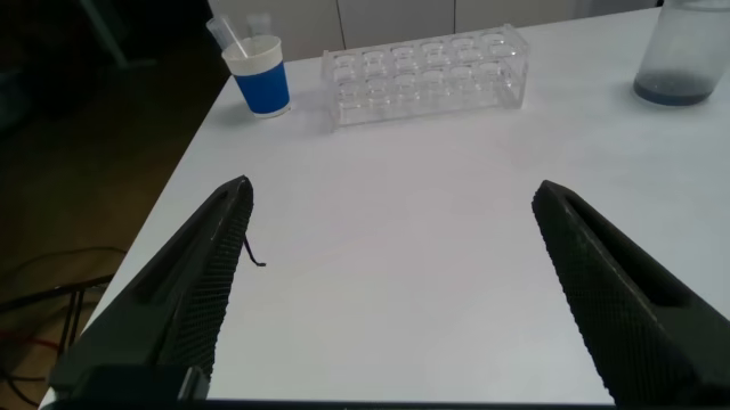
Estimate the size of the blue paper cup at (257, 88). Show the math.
True size ≈ 10.3 cm
Edge pixels: (249, 38), (262, 117)
Size in pixels = √((262 − 249)² + (117 − 38)²) = 80 px
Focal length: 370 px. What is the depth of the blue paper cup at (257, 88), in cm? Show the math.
Distance from the camera = focal length × true size / size in pixels = 370 × 10.3 / 80 = 47.6 cm
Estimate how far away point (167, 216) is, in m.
0.403
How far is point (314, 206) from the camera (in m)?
0.378
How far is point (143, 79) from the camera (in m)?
2.825
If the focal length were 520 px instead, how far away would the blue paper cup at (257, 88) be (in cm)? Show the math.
Distance from the camera = focal length × true size / size in pixels = 520 × 10.3 / 80 = 67.0 cm
